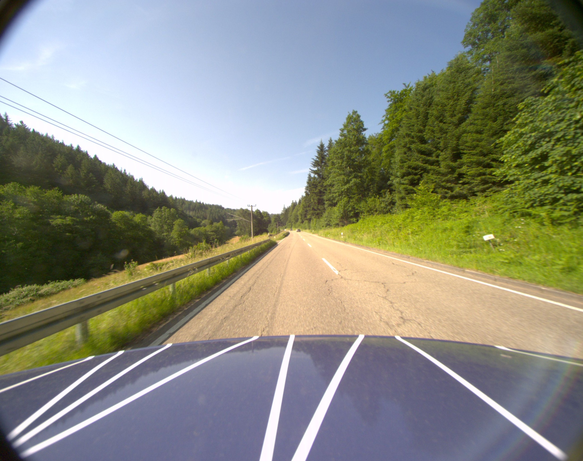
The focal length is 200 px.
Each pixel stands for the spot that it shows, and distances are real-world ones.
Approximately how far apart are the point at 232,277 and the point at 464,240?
391 inches

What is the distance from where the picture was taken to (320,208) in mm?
70417

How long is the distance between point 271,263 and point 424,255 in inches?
279

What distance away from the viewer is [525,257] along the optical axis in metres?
6.14

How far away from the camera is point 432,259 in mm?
8595

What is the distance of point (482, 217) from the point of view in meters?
9.73

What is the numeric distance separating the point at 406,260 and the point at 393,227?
5858mm

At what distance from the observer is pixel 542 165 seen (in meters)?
7.57

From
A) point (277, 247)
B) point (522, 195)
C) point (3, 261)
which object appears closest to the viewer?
point (522, 195)

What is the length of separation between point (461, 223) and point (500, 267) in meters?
4.54

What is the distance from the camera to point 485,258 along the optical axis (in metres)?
6.37

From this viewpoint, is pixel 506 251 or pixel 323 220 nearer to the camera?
pixel 506 251

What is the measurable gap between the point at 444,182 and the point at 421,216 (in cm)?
1553

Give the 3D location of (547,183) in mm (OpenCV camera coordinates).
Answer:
(8876, -1715, 7127)

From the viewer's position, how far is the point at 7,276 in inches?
1419

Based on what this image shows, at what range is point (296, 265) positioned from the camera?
380 inches

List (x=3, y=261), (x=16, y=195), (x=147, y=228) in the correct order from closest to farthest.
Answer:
(x=3, y=261) < (x=16, y=195) < (x=147, y=228)

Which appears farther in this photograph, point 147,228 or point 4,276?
point 147,228

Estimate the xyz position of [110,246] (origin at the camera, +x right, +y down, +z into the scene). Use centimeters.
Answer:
(-4998, 368, 5618)

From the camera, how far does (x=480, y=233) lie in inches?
334

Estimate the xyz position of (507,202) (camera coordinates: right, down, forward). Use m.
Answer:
(8.84, -1.25, 8.42)

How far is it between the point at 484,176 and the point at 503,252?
19.3 m
